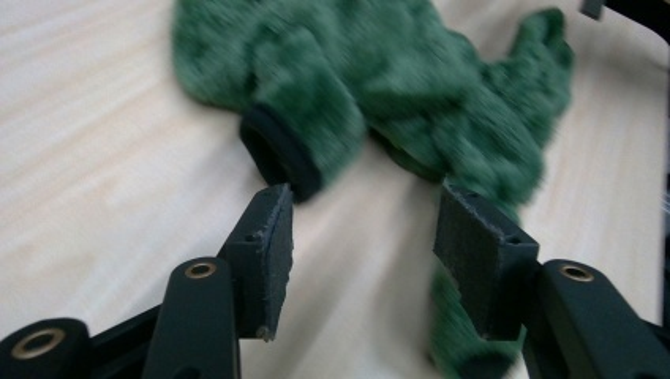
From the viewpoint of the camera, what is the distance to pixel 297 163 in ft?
0.468

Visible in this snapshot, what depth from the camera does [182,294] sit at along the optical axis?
6.2 centimetres

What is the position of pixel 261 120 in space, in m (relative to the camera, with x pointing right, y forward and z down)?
(-0.030, 0.139, -0.028)

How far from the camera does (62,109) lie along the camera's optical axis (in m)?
0.166

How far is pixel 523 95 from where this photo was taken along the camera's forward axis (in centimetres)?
18.2

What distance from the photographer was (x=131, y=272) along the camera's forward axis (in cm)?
13.7

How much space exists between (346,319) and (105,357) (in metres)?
0.100

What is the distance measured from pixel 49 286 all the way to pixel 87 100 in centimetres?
9.4

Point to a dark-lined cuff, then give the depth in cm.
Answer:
(282, 155), 14.2 cm

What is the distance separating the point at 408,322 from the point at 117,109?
0.574 feet

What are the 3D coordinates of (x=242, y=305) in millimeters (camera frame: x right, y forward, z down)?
(-20, 75, 25)

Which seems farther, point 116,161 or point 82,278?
point 116,161

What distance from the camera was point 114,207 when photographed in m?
0.148

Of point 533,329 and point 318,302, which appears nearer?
point 533,329

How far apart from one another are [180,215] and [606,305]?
14.9 cm

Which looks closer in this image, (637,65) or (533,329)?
(533,329)

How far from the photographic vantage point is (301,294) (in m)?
0.147

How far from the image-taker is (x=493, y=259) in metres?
0.074

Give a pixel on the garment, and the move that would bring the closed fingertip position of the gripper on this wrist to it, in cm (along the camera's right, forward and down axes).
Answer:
(380, 71), offset (1.0, 3.9, -6.0)
